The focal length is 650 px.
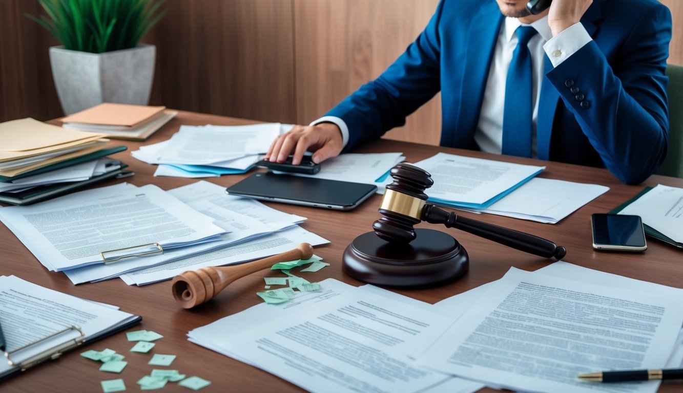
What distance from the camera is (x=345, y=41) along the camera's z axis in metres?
3.39

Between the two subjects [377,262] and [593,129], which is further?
[593,129]

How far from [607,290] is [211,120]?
1.29m

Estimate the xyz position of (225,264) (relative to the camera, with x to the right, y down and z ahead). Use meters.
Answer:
(-0.17, 0.10, 0.93)

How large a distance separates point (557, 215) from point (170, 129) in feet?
3.57

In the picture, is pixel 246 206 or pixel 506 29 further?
pixel 506 29

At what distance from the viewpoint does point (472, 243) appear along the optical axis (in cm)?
102

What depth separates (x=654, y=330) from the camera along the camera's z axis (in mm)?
746

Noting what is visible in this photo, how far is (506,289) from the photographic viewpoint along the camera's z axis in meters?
0.85

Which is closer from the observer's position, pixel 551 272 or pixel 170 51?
pixel 551 272

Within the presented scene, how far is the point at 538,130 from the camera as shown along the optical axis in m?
1.64

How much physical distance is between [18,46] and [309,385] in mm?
3089

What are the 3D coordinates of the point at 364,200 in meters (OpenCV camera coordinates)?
(0.04, 0.01, 1.22)

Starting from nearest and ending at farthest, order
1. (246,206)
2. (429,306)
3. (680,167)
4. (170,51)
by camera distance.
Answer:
(429,306) < (246,206) < (680,167) < (170,51)

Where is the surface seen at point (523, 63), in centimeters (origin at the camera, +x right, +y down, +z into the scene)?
(46, -33, 163)

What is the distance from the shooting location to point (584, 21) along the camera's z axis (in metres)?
1.55

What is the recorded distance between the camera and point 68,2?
9.47 feet

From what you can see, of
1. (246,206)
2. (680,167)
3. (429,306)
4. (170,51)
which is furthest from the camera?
(170,51)

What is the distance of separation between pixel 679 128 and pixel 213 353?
142 cm

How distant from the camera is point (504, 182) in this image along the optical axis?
128 cm

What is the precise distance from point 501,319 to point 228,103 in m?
3.31

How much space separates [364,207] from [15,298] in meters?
0.59

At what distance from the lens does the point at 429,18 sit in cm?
307
